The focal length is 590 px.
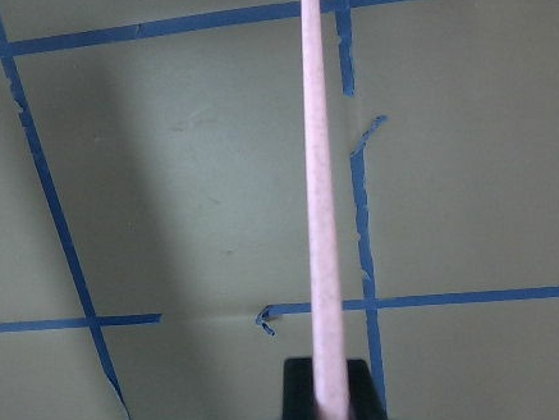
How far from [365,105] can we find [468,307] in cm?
18.9

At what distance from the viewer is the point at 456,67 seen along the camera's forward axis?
1.290 feet

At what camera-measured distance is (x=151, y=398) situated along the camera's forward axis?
1.836 ft

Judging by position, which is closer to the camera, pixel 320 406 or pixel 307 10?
pixel 320 406

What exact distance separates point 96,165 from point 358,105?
0.20 meters

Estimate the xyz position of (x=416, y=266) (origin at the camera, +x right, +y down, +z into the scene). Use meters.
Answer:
(0.107, 0.044, 0.467)

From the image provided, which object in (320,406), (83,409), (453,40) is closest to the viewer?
(320,406)

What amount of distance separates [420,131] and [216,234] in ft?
0.58

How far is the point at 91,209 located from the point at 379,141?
0.758 ft

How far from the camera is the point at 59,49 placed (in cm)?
41.6

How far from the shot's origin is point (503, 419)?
0.53 metres

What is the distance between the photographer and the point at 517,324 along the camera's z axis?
18.96 inches

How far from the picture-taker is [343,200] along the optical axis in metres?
0.45

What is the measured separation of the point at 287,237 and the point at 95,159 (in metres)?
0.16

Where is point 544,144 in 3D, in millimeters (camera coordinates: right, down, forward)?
(184, -46, 411)

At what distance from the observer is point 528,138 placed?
1.347ft

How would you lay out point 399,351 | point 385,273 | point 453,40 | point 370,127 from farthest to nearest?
point 399,351
point 385,273
point 370,127
point 453,40

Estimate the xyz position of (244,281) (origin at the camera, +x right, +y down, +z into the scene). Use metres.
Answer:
(-0.028, 0.058, 0.489)

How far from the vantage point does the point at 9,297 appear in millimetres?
523

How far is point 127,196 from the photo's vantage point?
0.46 metres

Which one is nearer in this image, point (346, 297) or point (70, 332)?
point (346, 297)

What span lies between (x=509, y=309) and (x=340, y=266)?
13.8cm

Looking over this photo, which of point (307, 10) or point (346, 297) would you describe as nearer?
point (307, 10)
